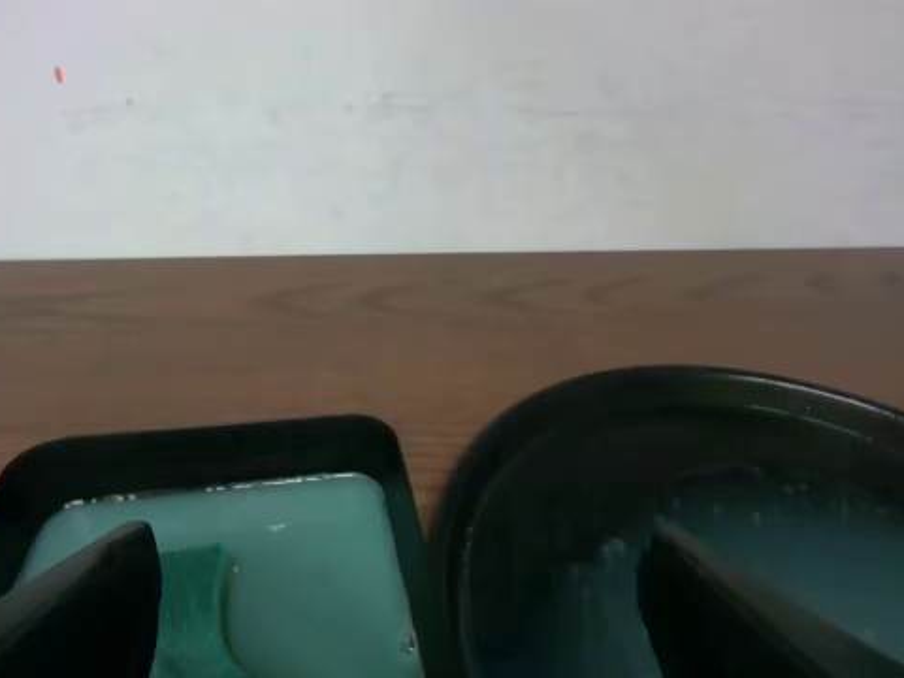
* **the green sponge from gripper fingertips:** 17.5 centimeters
